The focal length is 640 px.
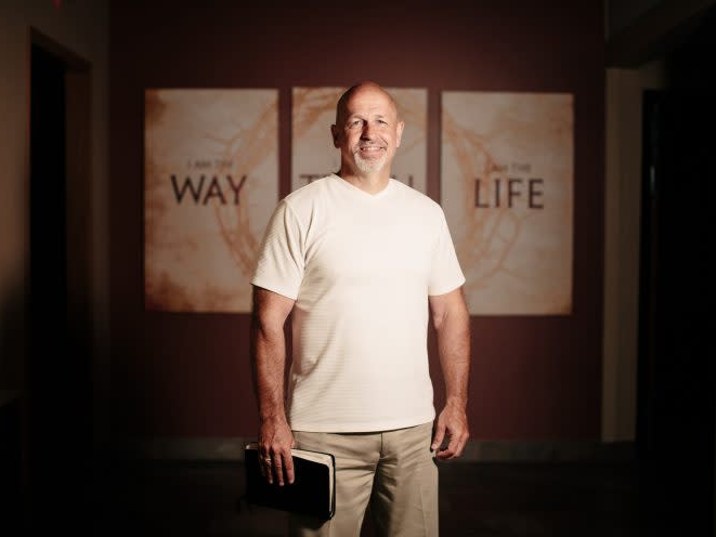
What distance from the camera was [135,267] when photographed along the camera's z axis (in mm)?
3677

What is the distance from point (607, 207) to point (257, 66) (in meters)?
2.12

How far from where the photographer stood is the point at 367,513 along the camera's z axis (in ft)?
10.9

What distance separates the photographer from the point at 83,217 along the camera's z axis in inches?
136

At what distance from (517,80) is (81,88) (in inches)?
92.8

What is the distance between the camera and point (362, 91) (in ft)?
5.65

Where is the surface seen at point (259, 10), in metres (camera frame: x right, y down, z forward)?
(-0.55, -1.44, 3.61)

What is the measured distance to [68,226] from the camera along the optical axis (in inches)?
134

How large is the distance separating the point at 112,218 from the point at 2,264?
1.10 metres

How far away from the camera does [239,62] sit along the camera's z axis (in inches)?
142

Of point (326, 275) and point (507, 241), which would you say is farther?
point (507, 241)

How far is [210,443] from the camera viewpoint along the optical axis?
365cm

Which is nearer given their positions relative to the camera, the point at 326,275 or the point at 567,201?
the point at 326,275

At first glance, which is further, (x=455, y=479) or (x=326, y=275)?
(x=455, y=479)

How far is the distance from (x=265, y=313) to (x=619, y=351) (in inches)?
105

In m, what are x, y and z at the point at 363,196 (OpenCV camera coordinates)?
(0.01, -0.19, 1.73)

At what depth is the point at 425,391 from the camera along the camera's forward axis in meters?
1.75

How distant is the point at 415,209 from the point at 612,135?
90.6 inches

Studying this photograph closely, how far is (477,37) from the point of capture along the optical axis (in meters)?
3.60

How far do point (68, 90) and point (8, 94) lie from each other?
88 centimetres

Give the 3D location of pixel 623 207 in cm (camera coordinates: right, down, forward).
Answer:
(151, -35, 362)
